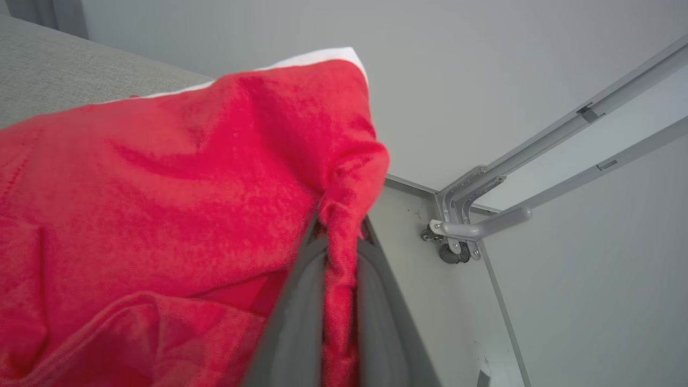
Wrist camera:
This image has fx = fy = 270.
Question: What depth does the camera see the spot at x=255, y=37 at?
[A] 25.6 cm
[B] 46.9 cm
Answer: [B]

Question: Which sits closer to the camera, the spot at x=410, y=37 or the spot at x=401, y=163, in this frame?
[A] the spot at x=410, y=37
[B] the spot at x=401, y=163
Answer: [A]

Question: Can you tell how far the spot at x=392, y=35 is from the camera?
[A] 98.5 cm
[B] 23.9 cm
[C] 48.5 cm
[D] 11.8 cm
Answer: [C]

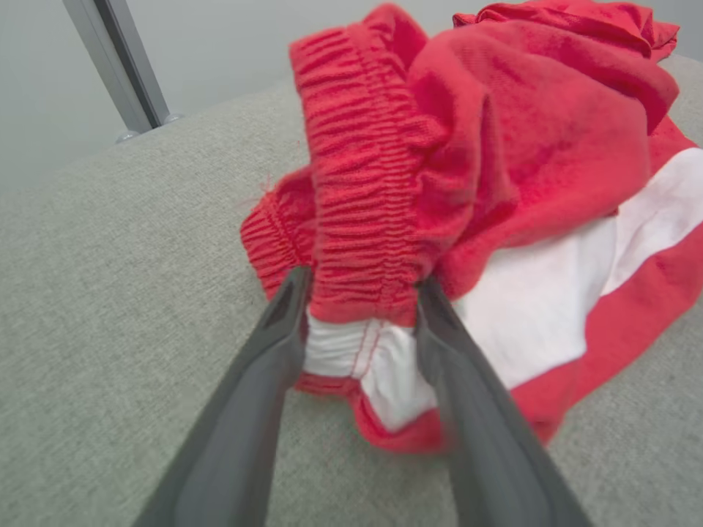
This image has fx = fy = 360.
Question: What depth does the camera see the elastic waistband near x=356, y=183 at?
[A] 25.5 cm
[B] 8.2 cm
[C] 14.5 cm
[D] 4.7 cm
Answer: [B]

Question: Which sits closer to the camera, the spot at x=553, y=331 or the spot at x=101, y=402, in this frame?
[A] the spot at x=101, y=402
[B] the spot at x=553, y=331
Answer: [B]

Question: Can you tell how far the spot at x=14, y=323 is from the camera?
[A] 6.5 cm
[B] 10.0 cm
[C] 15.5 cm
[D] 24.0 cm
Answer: [C]

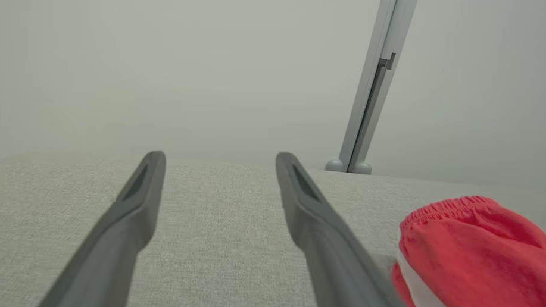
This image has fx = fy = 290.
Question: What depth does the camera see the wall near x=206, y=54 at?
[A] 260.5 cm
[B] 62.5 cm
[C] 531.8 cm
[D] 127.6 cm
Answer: [B]

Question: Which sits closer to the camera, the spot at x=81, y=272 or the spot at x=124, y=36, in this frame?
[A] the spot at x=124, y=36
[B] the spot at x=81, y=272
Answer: [B]

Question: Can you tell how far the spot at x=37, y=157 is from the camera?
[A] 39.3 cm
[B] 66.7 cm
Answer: [A]

